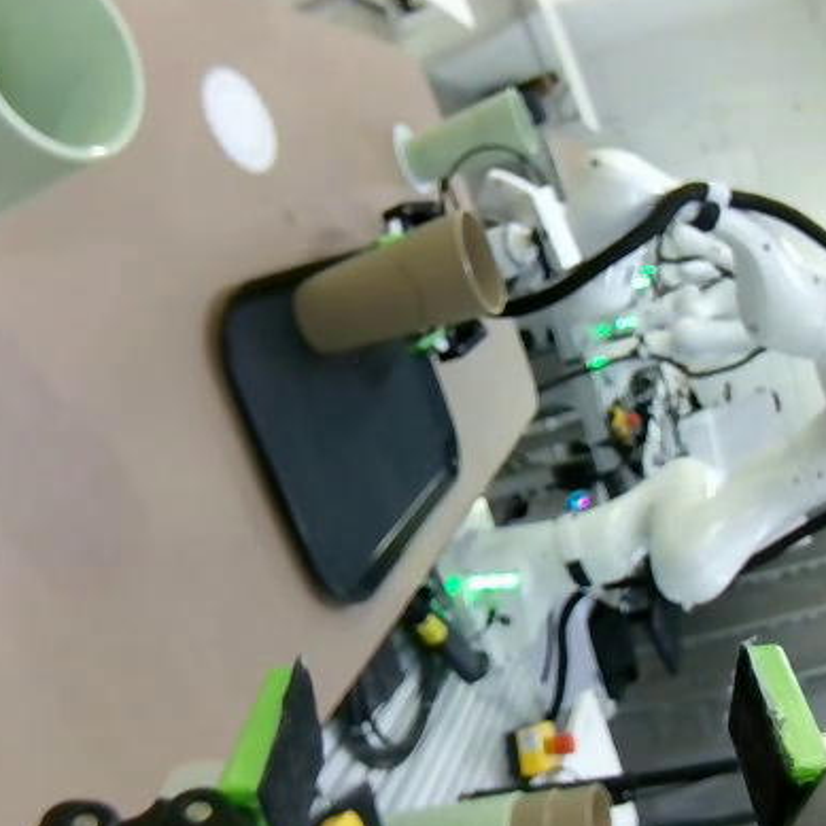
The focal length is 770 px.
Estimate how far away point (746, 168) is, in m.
4.993
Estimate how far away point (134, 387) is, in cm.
43.9
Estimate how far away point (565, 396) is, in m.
2.542
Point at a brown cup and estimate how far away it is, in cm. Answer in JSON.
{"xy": [421, 281], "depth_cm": 57.3}
